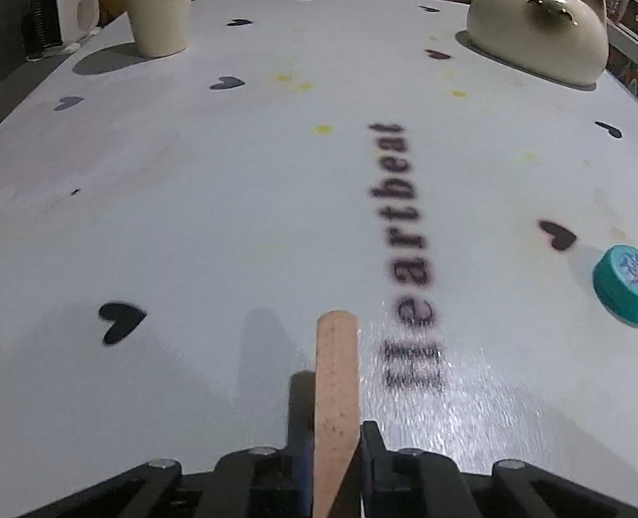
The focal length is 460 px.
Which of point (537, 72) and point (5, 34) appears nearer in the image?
point (537, 72)

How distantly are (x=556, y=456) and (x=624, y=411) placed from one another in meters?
0.049

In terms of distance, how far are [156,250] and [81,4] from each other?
1200 mm

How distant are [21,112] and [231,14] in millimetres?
298

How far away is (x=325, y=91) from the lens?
1.209 feet

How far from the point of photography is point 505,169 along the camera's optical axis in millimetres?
304

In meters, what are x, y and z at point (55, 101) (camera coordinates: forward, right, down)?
(0.369, -0.247, -0.157)

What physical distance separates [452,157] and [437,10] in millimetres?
438

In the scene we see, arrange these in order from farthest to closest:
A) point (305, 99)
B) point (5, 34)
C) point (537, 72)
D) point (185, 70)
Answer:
point (5, 34) → point (537, 72) → point (185, 70) → point (305, 99)

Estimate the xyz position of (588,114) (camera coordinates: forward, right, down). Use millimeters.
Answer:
(403, 272, -159)

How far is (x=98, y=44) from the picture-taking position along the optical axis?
47.7 centimetres

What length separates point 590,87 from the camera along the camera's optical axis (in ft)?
1.524

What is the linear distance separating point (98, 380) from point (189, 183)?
5.39 inches

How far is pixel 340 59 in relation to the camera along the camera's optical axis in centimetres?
42.5

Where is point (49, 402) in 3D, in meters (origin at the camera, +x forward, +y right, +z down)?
(0.168, -0.117, 0.057)

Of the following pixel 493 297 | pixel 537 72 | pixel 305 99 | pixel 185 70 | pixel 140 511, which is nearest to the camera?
pixel 140 511

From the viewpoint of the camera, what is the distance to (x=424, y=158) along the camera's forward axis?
0.304m

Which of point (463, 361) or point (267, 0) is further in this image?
point (267, 0)

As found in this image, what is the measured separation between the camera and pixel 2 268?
221mm

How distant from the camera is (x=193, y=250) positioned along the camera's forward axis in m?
0.232

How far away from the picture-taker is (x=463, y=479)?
8.2 centimetres

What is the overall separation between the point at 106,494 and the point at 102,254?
178 millimetres

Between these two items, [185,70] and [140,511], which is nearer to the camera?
[140,511]
